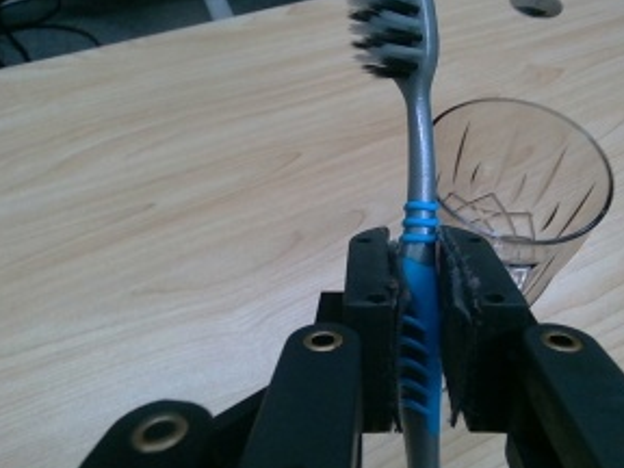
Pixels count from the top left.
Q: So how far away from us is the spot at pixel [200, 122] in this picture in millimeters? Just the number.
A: 345
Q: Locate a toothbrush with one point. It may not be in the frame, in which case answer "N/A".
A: [423, 306]
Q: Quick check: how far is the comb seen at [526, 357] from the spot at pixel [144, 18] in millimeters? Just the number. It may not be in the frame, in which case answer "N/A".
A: N/A
